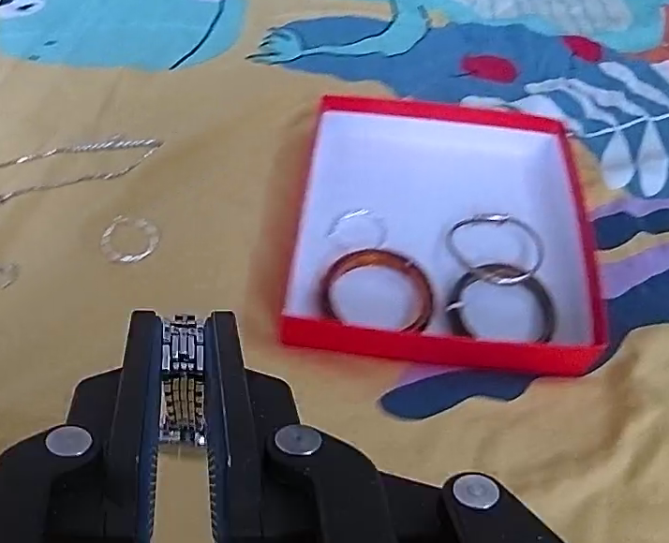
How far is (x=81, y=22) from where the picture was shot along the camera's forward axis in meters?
0.592

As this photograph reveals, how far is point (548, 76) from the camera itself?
0.551 metres

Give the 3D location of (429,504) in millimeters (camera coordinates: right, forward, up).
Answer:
(15, 79, -33)

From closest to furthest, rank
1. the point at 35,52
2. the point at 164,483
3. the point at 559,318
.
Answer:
the point at 164,483
the point at 559,318
the point at 35,52

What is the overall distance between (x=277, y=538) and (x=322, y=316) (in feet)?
0.978

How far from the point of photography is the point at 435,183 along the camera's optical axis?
446 mm

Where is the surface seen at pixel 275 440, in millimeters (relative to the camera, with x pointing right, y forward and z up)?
(-8, 82, -25)

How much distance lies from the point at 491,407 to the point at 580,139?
274 mm

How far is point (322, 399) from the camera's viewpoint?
332mm

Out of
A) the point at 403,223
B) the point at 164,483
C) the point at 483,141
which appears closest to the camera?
the point at 164,483

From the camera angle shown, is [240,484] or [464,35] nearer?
[240,484]

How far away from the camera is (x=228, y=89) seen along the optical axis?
0.511 metres

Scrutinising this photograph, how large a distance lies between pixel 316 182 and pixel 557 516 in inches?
11.66

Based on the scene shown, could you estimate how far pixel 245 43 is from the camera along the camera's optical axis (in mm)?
568

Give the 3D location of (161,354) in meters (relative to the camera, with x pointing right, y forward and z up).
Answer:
(-0.032, 0.107, -0.016)

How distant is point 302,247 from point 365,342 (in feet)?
0.314

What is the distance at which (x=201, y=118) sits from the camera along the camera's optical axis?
48.1cm

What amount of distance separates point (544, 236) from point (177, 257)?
0.269 meters

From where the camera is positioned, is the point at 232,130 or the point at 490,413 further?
the point at 232,130

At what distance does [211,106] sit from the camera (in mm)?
493

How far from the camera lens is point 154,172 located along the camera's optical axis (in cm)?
44.0

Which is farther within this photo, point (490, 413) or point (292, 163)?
point (292, 163)

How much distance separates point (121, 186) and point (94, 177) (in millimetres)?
27
